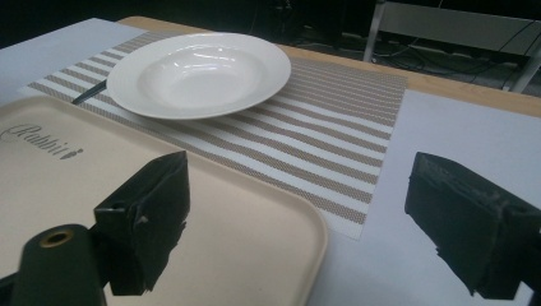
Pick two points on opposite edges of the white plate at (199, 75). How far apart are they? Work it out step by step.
Real size: about 20.6 cm
Opposite edges: (107, 83), (290, 68)
Size in the image = sqrt((290 - 107)^2 + (83 - 68)^2) = 184 px
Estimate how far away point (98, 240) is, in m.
0.06
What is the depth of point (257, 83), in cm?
33.5
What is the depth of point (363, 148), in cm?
27.8
